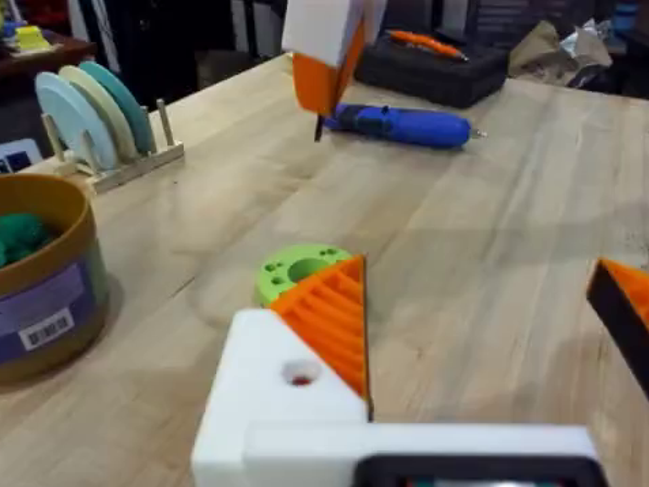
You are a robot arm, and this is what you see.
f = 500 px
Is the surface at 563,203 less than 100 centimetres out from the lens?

yes

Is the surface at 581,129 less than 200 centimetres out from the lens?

yes

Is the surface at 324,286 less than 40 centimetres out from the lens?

yes

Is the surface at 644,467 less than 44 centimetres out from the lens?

yes

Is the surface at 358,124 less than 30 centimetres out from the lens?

no

